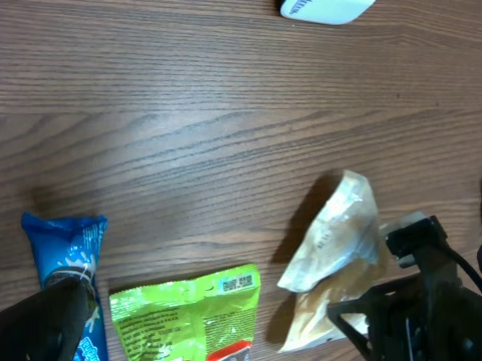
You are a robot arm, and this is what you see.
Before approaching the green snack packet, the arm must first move 0.06 m left and 0.18 m down.
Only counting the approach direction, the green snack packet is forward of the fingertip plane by 0.14 m.
